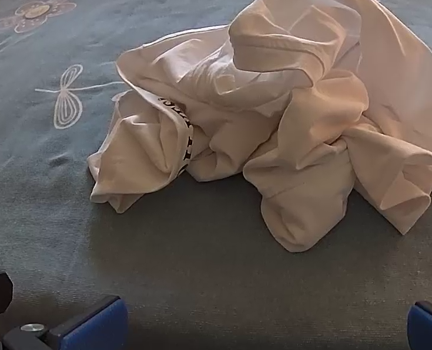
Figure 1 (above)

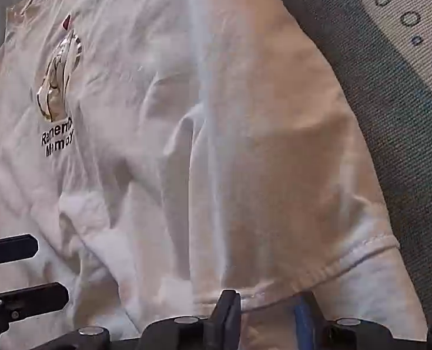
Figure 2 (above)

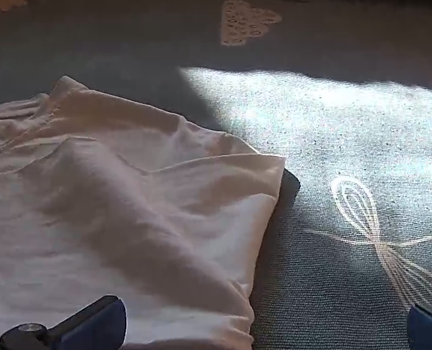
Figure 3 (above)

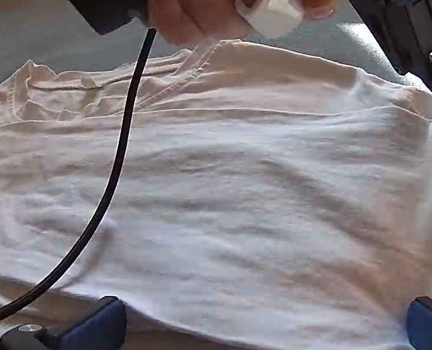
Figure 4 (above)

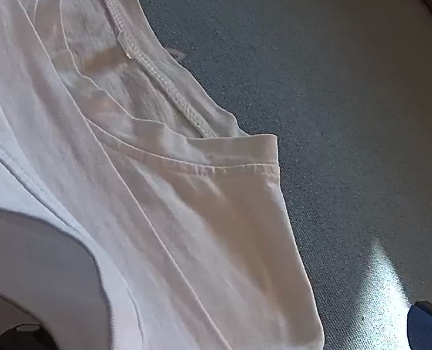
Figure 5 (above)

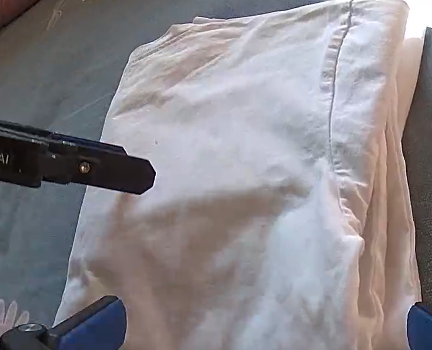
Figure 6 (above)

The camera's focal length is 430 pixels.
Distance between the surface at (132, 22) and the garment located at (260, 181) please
Approx. 34.7 cm
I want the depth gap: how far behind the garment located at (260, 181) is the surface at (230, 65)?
Approx. 7.4 cm
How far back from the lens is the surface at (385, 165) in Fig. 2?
Approx. 15.8 cm
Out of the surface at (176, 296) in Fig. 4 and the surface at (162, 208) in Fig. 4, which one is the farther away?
The surface at (162, 208) in Fig. 4
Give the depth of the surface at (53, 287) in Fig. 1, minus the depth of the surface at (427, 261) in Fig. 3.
5.8 cm
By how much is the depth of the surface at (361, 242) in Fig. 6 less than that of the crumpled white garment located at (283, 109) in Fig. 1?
10.9 cm
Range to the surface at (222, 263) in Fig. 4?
Approx. 15.9 cm
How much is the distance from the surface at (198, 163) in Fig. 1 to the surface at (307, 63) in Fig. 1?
Approx. 11.3 cm
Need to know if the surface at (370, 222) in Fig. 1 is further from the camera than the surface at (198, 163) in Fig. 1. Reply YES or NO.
NO
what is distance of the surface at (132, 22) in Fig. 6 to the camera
Approx. 49.4 cm
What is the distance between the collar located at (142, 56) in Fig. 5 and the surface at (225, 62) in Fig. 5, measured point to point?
Approx. 5.7 cm
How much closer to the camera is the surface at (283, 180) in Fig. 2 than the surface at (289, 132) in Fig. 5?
11.4 cm
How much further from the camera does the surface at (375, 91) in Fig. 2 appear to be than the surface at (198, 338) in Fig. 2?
Approx. 7.5 cm
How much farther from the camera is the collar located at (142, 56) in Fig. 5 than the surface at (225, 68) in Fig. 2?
5.2 cm
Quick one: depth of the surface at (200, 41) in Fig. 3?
Approx. 42.8 cm
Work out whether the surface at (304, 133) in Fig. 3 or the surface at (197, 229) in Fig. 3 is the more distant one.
The surface at (304, 133) in Fig. 3
